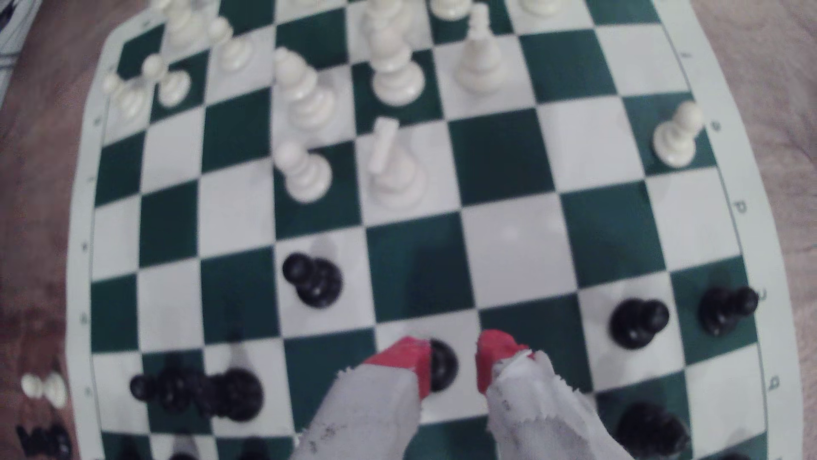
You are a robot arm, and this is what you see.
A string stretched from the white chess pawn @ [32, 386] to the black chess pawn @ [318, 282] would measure 0.171m.
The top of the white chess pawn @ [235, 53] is 0.030m above the tabletop.
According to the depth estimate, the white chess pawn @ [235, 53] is 0.220m from the camera.
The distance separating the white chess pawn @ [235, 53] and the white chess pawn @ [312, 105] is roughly 0.058m.
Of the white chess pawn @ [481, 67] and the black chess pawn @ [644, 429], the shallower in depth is the black chess pawn.
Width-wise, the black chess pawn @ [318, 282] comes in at 0.017m.
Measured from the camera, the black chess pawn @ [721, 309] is 0.160m away.
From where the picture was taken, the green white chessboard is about 0.188m away.
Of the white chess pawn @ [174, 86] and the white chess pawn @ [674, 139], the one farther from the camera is the white chess pawn @ [174, 86].
